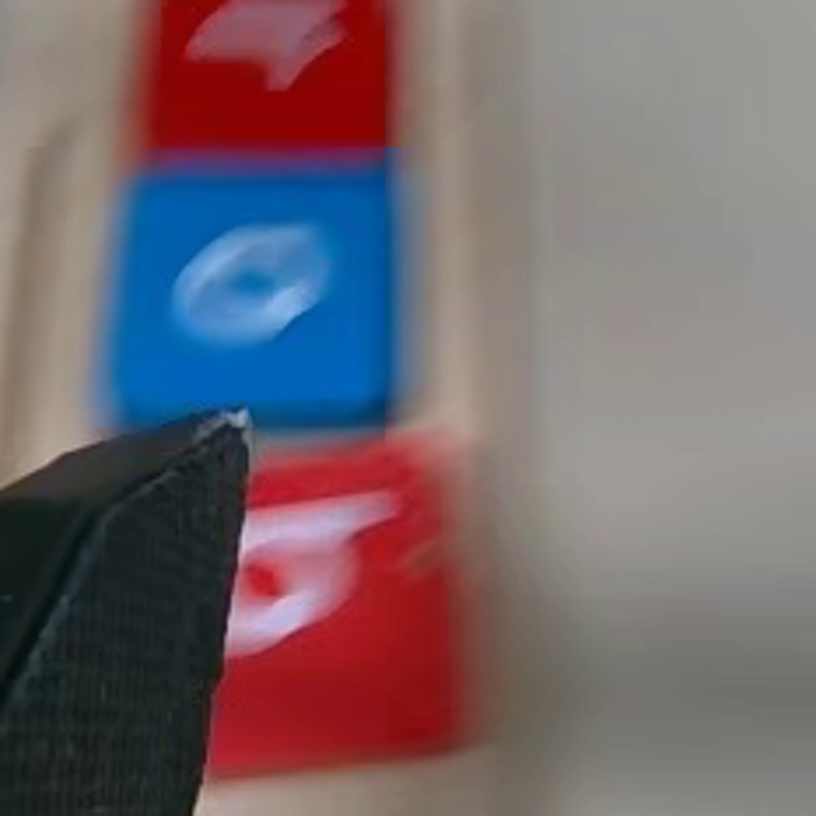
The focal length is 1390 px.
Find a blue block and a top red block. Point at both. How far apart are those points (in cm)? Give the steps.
Blue block: at (253, 299), depth ≈ 14.9 cm
Top red block: at (264, 50), depth ≈ 16.5 cm
Difference across the image ≈ 3.0 cm
Depth difference = 16.5 - 14.9 = 1.6 cm
Distance = √(difference across the image² + depth difference²) = √(3.0² + 1.6²) = 3.4 cm
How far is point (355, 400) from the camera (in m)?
0.14
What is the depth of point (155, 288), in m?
0.15
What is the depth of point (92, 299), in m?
0.15
